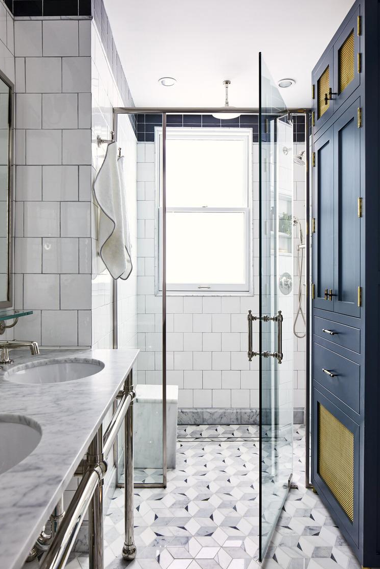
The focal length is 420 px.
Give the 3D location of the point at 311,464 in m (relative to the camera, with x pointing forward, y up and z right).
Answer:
(2.46, -1.06, 0.71)

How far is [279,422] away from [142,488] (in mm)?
948

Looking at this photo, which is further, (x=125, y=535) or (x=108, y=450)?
(x=125, y=535)

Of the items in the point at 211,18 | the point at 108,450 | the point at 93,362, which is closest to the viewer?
the point at 108,450

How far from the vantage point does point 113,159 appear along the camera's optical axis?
2.04 metres

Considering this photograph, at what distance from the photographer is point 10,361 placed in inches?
60.0

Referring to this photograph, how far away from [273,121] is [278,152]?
0.53 ft

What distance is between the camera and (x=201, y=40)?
2.47 m

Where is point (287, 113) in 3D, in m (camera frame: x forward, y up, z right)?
(2.37, 0.98, 0.55)

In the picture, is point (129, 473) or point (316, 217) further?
point (316, 217)

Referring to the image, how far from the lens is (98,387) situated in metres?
1.20

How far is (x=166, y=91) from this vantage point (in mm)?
3185

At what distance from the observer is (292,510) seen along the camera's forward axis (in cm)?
224

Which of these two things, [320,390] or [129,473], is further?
[320,390]

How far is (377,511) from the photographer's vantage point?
169 cm

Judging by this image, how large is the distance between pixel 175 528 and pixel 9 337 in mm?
1242

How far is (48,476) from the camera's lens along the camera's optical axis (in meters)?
0.65

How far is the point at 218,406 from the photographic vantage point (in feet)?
12.1

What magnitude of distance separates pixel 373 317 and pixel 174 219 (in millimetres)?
2327

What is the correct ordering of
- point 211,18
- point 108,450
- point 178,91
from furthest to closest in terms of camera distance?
point 178,91 → point 211,18 → point 108,450

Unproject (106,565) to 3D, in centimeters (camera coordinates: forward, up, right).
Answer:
(180, -121, -36)

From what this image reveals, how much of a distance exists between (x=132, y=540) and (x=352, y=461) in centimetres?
104

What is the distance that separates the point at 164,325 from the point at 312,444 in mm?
1104
